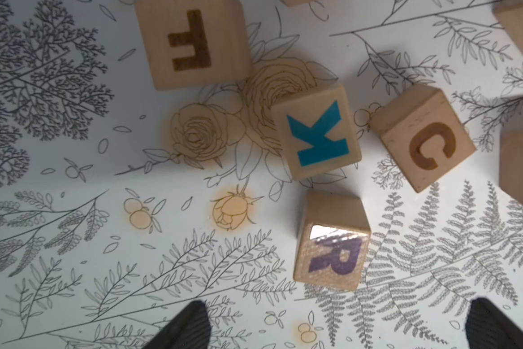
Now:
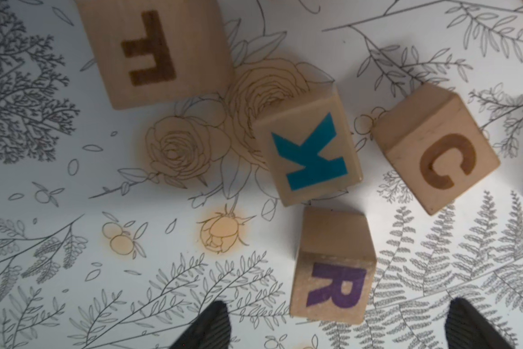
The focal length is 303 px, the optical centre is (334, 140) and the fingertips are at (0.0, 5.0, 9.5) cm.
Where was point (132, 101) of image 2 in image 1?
[173, 83]
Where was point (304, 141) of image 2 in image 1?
[314, 124]
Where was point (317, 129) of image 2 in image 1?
[325, 114]
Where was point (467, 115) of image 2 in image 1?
[450, 109]
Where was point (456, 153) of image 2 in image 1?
[440, 139]
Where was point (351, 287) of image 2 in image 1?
[348, 255]
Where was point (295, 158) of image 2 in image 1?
[305, 138]
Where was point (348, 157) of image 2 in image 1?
[350, 139]
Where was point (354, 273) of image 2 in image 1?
[351, 243]
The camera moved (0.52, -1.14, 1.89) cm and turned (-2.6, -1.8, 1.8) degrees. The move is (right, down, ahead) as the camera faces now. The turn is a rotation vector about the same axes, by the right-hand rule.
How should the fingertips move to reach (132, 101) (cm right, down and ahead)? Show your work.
In image 1: (173, 83)
Lens distortion: small
With the camera's turn undone = (173, 83) rotated by (2.6, 1.8, -1.8) degrees = (182, 75)
Disparity in x = 182 - 132 = 50 px
Pixels from centre = 182 - 334 = -152 px
Depth = (focal length × move right - pixels from centre × move ahead) / disparity = (303 × 0.52 - (-152) × 1.89) / 50 = (157.56 - (-287.28)) / 50 = 444.84 / 50 = 8.9 cm
Right of the camera = (x - centre x) × depth / focal length = (132 - 334) × 8.9 / 303 = -5.9 cm
Down from the camera = (y - centre y) × depth / focal length = (101 - 140) × 8.9 / 303 = -1.1 cm
Offset = (right, down, depth) - fingertips = (-5.9, -1.1, 8.9) - (0.0, 5.0, 9.5) = (-5.9, -6.1, -0.6) cm
Is that point where the fingertips would close? no
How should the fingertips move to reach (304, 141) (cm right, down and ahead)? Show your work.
In image 1: (314, 124)
Lens distortion: small
With the camera's turn undone = (314, 124) rotated by (2.6, 1.8, -1.8) degrees = (323, 111)
Disparity in y = 111 - 141 = -30 px
Pixels from centre = 111 - 140 = -29 px
Depth = (focal length × move down - pixels from centre × move ahead) / disparity = (303 × (-1.14) - (-29) × 1.89) / (-30) = (-345.42 - (-54.81)) / (-30) = -290.61 / (-30) = 9.7 cm
Right of the camera = (x - centre x) × depth / focal length = (304 - 334) × 9.7 / 303 = -1.0 cm
Down from the camera = (y - centre y) × depth / focal length = (141 - 140) × 9.7 / 303 = 0.0 cm
Offset = (right, down, depth) - fingertips = (-1.0, 0.0, 9.7) - (0.0, 5.0, 9.5) = (-1.0, -5.0, 0.2) cm
Is that point where the fingertips would close? no
